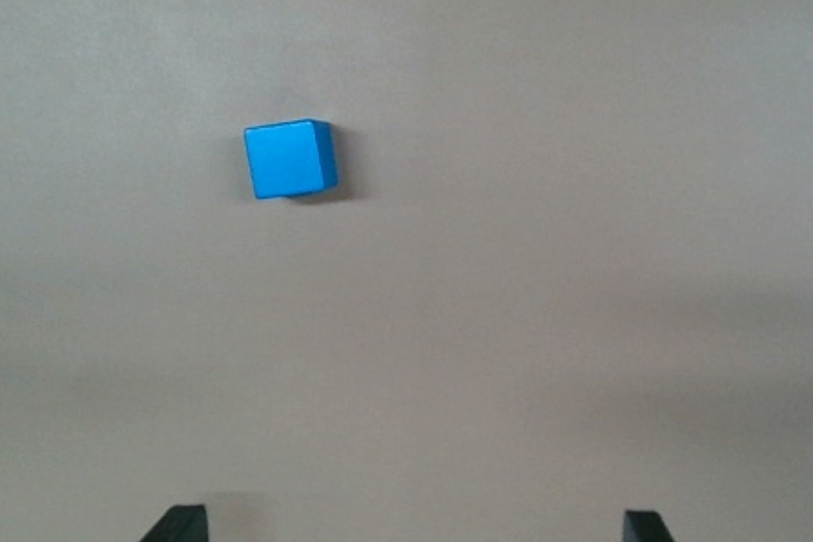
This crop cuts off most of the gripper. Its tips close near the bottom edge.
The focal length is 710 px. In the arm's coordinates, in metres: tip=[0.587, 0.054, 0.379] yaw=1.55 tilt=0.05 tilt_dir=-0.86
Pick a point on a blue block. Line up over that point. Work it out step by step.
Blue block: pixel (287, 159)
Spot straight below the gripper: (468, 275)
Error right in the picture ≈ -0.123 m
Error up in the picture ≈ 0.088 m
Picture right, in the arm's axes = (cos(yaw), sin(yaw)) = (cos(1.55), sin(1.55)) = (0.021, 1.000)
Picture up, in the arm's axes = (-sin(yaw), cos(yaw)) = (-1.000, 0.021)
Move = error right × picture right + error up × picture up = -0.123 × (0.021, 1.000) + 0.088 × (-1.000, 0.021) = (-0.091, -0.121) m
Goal = tip + move = (0.587, 0.054) + (-0.091, -0.121) = (0.496, -0.067) m
Length of the move = √((-0.091)² + (-0.121)²) = 0.151 m
Lined up to begin with (within 0.02 m)? 0.151 ≥ 0.02, so no
